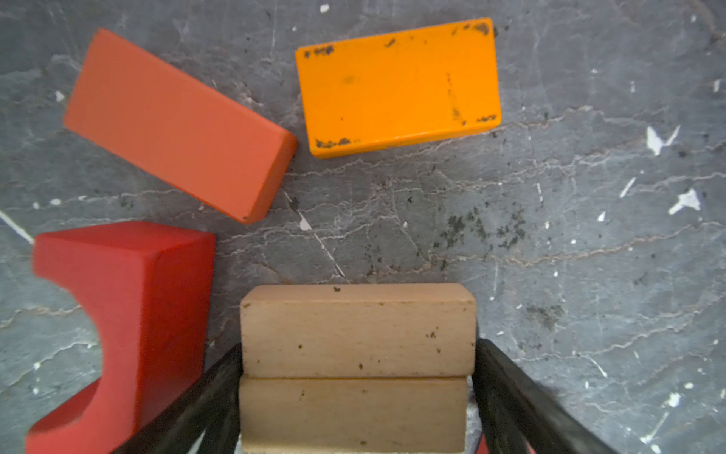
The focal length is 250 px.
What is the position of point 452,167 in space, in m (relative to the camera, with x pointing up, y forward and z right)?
(0.016, 0.090, 0.032)

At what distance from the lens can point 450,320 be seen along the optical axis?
0.262 feet

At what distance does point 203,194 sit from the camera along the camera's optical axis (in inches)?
2.98

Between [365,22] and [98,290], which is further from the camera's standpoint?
[365,22]

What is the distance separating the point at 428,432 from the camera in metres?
0.081

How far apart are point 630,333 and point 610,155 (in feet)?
0.209

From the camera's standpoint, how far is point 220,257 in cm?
9.3

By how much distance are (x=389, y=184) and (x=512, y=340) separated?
0.073 meters

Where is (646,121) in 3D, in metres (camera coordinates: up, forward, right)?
(0.030, 0.089, 0.100)

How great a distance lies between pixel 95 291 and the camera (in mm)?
63

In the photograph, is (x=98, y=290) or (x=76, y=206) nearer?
(x=98, y=290)

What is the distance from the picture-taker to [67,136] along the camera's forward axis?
0.089 meters

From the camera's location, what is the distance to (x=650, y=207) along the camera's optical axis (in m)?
0.092

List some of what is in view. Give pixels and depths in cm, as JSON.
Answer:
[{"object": "red arch", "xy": [129, 314], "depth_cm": 6.4}]

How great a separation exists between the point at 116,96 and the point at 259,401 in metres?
0.096

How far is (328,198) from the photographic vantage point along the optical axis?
0.091 m

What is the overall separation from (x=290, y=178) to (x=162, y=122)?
0.039m
